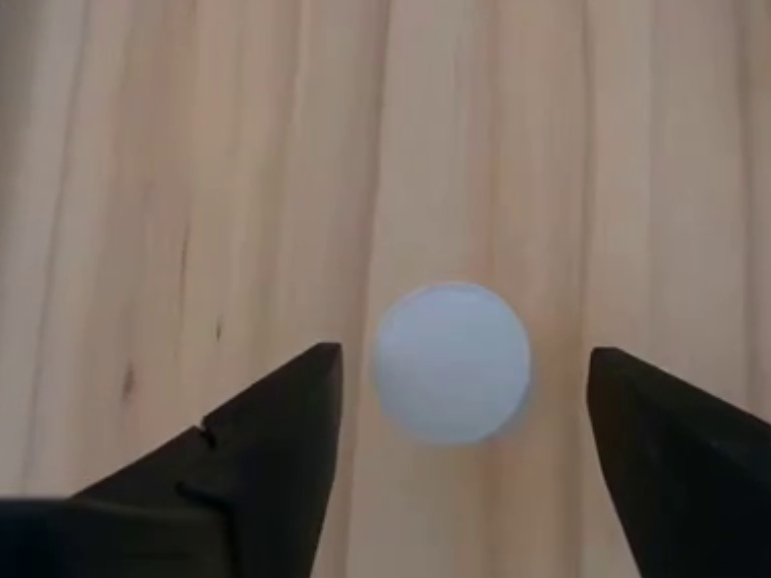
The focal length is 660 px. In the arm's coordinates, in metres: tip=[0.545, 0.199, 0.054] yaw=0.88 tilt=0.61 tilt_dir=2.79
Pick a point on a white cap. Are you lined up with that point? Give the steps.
White cap: pixel (451, 349)
Where the gripper would land if lowered vertically: (479, 383)
Gap right in the image ≈ -0.002 m
Gap up in the image ≈ 0.004 m
Image right, in the arm's axes = (cos(yaw), sin(yaw)) = (cos(0.88), sin(0.88)) = (0.637, 0.771)
Image up, in the arm's axes = (-sin(yaw), cos(yaw)) = (-0.771, 0.637)
Move = gap right · image right + gap up · image up = -0.002 · (0.637, 0.771) + 0.004 · (-0.771, 0.637) = (-0.004, 0.001) m
Target = tip + move = (0.545, 0.199) + (-0.004, 0.001) = (0.541, 0.200) m
Distance to move = √((-0.004)² + 0.001²) = 0.004 m
Lined up (within 0.02 m)? 0.004 < 0.02, so yes
